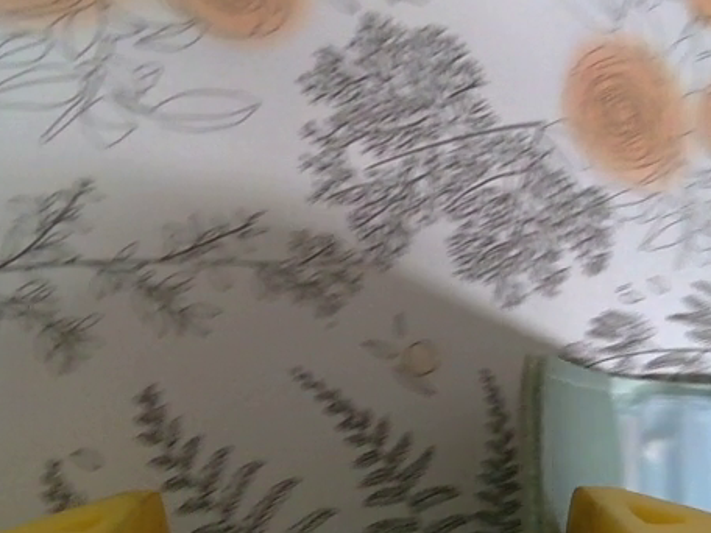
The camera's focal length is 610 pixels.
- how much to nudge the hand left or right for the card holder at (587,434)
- Right by 0.049 metres.
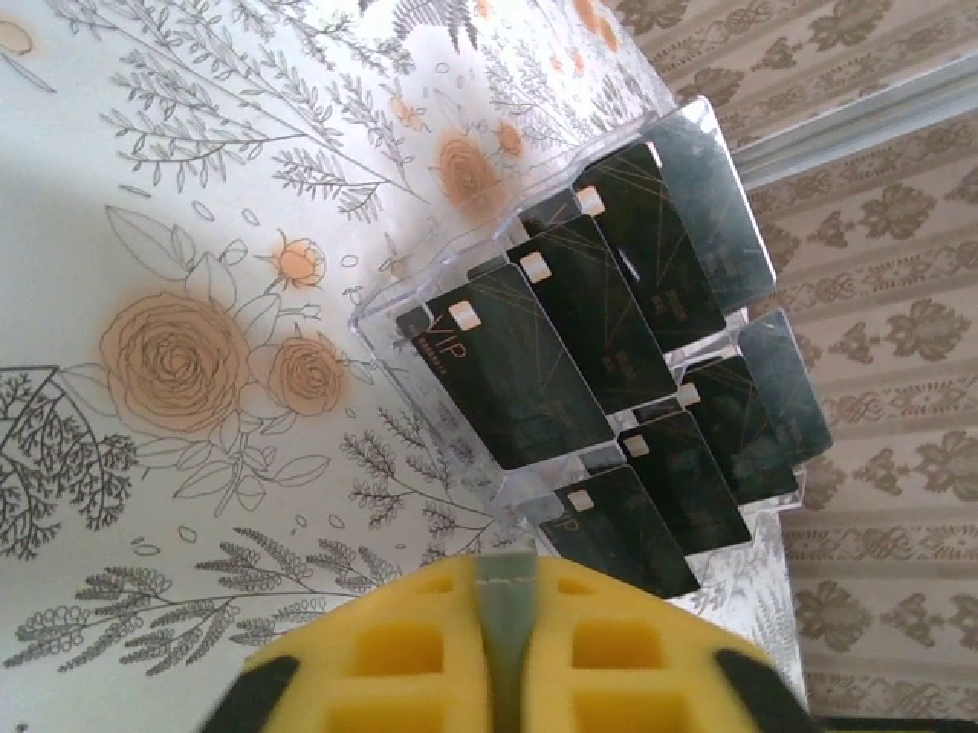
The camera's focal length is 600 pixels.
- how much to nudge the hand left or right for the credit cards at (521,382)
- Right by 0.008 metres.
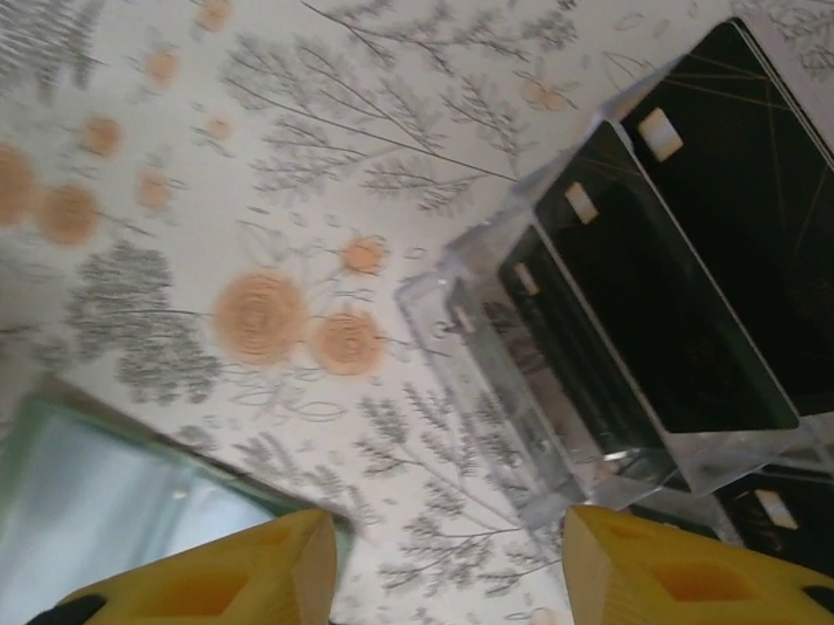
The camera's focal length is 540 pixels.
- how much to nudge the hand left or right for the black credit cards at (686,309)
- Right by 0.061 metres.
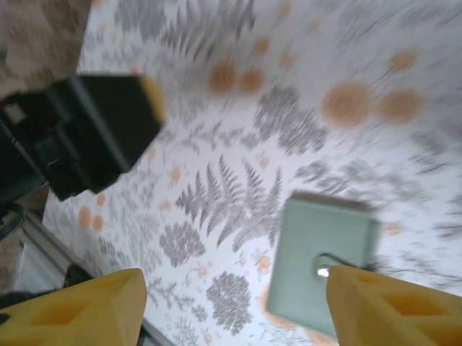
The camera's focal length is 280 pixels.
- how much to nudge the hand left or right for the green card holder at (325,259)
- Right by 0.079 metres.
